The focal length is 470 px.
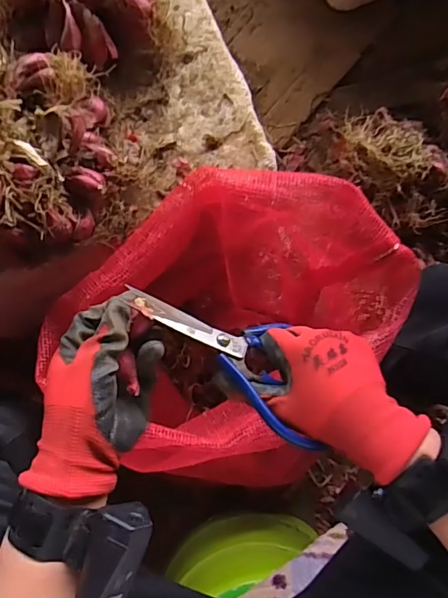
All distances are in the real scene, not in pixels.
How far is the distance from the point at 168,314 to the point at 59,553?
18.2 centimetres

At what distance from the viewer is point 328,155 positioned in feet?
3.010

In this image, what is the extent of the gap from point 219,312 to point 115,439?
37.0 centimetres

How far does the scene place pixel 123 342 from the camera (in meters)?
0.346

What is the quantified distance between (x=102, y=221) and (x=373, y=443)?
1.174ft

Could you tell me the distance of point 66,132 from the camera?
0.464 meters

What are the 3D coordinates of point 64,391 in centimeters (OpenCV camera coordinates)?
(-11.1, 6.5, 32.2)

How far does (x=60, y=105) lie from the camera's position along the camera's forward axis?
45.6 cm

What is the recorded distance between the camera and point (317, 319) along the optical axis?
0.628 m

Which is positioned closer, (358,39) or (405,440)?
(405,440)

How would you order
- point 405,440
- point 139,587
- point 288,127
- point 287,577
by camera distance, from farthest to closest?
point 288,127 > point 287,577 > point 139,587 > point 405,440

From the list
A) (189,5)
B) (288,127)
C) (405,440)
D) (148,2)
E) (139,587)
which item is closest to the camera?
(405,440)

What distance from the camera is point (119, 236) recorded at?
536 millimetres

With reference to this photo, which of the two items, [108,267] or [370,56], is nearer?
[108,267]

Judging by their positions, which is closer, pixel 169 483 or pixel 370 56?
pixel 169 483

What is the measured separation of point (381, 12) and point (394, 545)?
102.9cm

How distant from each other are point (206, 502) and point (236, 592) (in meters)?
0.243

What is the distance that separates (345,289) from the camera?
60.9 centimetres

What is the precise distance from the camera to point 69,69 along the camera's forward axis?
47.2cm

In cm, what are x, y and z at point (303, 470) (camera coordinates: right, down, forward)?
(11.4, 24.6, 65.9)

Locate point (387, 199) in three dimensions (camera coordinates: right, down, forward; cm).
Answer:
(26.5, -15.8, 77.9)

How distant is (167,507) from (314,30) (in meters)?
0.928

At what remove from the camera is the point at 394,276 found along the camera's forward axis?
0.523m
